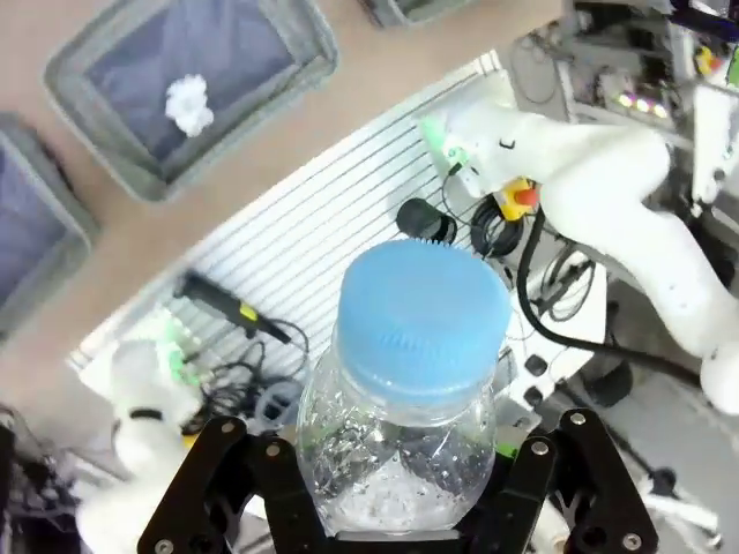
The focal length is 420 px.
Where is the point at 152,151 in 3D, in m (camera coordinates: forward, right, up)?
(0.439, -0.267, 0.159)

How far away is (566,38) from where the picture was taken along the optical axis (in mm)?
1533

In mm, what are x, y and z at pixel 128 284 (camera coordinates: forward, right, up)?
(511, -340, -1)

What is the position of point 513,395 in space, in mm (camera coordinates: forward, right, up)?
(1170, 410, -332)

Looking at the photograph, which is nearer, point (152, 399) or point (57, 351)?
point (57, 351)

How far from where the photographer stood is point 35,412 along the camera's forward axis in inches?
53.58

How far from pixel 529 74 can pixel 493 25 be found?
1347 mm

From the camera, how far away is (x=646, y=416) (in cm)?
214.3

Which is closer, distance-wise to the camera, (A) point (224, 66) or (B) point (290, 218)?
(A) point (224, 66)

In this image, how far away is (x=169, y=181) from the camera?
0.45 meters

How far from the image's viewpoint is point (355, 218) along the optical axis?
31.42 inches

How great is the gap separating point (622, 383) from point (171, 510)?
253.1 centimetres

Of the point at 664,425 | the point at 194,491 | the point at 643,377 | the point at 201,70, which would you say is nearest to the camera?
the point at 194,491

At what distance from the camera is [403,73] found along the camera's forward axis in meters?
0.54

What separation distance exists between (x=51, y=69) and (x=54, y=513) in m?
2.47

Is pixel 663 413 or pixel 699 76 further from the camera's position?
pixel 663 413

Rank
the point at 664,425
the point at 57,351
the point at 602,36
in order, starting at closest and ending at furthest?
the point at 57,351 < the point at 602,36 < the point at 664,425

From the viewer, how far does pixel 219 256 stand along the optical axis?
711mm

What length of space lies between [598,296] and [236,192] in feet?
3.58

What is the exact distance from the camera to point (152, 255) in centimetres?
51.0

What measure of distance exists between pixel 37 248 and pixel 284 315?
19.67 inches

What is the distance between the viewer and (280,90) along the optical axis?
46.8 cm

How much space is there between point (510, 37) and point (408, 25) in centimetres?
25.6
